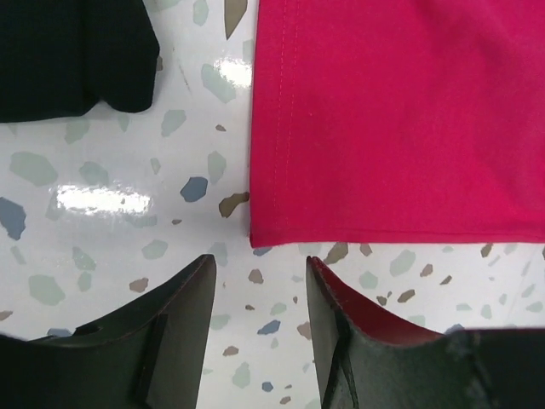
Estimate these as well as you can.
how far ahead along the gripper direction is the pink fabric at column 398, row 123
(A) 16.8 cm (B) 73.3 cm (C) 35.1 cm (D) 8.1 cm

D

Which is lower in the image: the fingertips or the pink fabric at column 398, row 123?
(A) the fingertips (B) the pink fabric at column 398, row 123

A

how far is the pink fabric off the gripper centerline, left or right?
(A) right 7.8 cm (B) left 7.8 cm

A

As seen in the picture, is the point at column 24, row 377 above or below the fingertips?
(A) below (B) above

A

